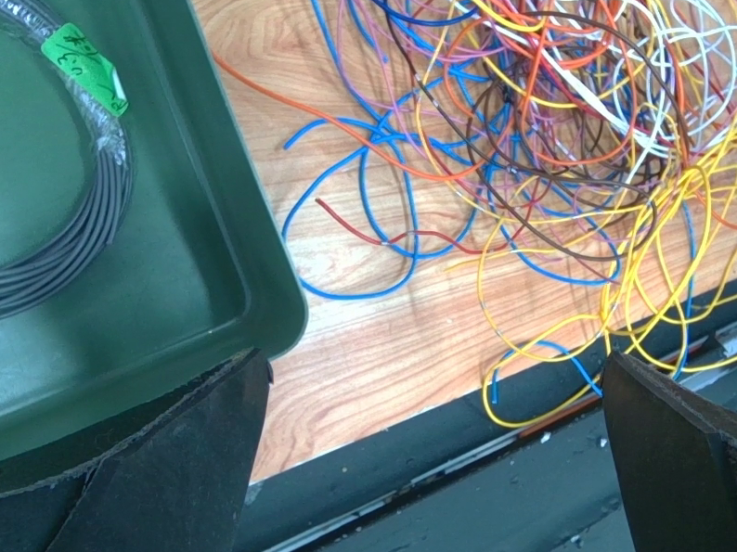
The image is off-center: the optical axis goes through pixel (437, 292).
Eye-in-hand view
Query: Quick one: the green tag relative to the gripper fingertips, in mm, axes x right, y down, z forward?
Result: [-120, -99, 46]
